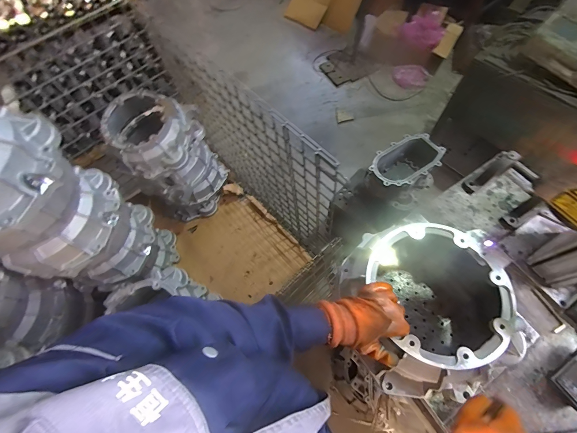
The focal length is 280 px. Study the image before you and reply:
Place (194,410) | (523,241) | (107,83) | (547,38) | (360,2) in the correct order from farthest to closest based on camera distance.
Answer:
(360,2)
(107,83)
(547,38)
(523,241)
(194,410)

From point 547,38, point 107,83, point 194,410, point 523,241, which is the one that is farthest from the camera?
point 107,83

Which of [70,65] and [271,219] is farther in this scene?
[70,65]

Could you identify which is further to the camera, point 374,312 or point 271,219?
point 271,219

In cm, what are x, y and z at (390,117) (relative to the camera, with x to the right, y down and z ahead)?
(70.8, -68.7, 194.3)

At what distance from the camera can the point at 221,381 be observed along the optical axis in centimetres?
23.4

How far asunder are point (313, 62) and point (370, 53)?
1.412 feet

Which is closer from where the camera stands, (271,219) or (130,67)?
(271,219)

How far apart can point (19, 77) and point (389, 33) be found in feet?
8.481

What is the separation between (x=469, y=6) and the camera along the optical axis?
1.999m

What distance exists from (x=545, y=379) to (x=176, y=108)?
128.2 centimetres

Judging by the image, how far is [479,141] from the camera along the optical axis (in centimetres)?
161.4

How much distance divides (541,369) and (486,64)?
1206 mm

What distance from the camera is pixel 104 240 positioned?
819mm

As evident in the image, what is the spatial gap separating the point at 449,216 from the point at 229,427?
2.197ft

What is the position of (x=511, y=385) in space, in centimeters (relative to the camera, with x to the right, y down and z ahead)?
(43.3, 32.9, 54.1)

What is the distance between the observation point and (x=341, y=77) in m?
2.105

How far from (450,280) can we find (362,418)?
88.0cm

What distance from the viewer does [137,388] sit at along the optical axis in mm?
192

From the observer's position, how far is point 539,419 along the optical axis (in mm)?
512

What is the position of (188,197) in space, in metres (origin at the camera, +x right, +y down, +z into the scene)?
(-0.447, -0.085, 1.252)

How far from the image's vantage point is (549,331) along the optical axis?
1.901 feet

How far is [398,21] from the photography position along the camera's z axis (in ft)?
6.586
